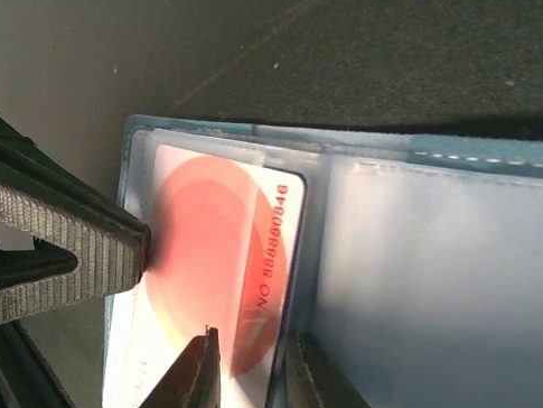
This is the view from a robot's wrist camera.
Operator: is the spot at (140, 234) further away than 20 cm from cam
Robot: No
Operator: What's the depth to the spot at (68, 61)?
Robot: Estimated at 18.2 cm.
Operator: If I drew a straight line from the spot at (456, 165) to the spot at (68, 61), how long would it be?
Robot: Around 16.7 cm, point to point.
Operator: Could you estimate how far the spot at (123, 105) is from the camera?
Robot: Approximately 15.3 cm.
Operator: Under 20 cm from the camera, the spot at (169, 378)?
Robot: Yes
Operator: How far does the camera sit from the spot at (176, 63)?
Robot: 13.3 cm.
